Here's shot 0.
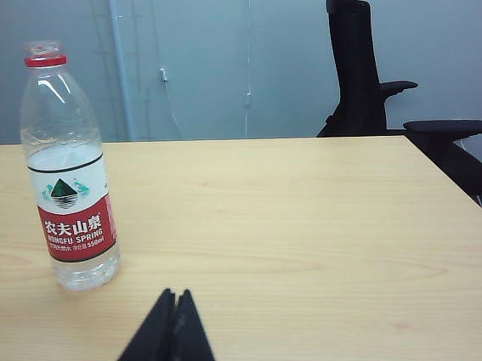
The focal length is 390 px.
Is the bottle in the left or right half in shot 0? Left.
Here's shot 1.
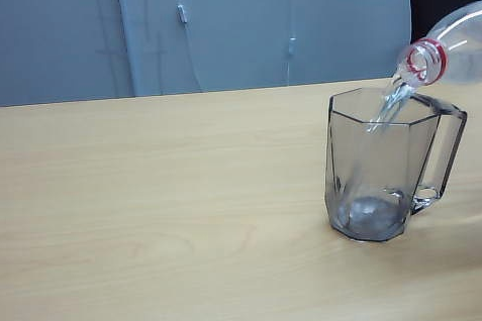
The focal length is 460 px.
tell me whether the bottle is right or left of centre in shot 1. Right.
